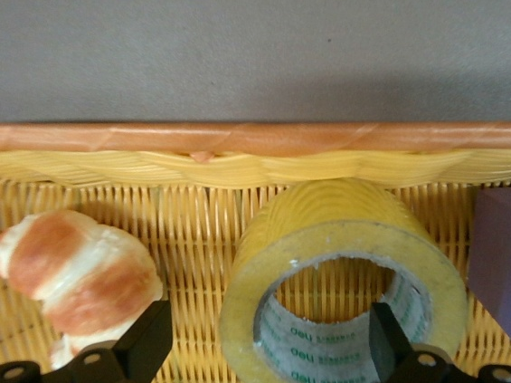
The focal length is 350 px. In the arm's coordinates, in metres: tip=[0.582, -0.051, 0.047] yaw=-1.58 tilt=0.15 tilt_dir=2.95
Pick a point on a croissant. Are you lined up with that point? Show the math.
Croissant: at (77, 273)
Where the gripper would land: (270, 323)
Offset right in the picture ≈ -0.088 m
Offset up in the picture ≈ 0.026 m
Picture right, in the arm's axes = (cos(yaw), sin(yaw)) = (cos(-1.58), sin(-1.58)) = (-0.009, -1.000)
Picture up, in the arm's axes = (-sin(yaw), cos(yaw)) = (1.000, -0.009)
Move = offset right · picture right + offset up · picture up = -0.088 · (-0.009, -1.000) + 0.026 · (1.000, -0.009) = (0.027, 0.088) m
Goal = tip + move = (0.582, -0.051) + (0.027, 0.088) = (0.609, 0.037) m
Length of the move = √(0.027² + 0.088²) = 0.092 m
Lined up (within 0.02 m)? 0.092 ≥ 0.02, so no
